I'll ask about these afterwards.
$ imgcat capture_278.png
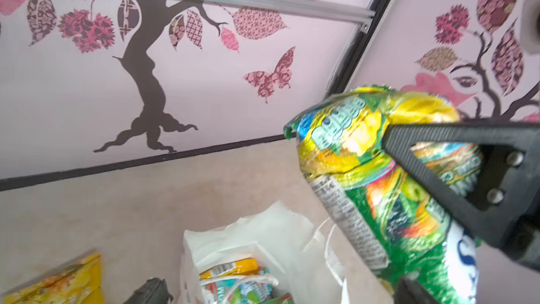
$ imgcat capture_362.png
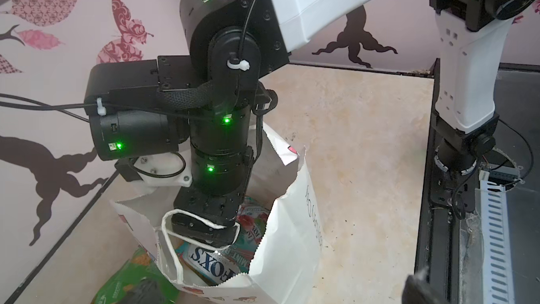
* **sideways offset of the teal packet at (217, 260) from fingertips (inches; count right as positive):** -4
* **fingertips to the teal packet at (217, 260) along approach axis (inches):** 9
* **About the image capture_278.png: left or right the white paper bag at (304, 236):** right
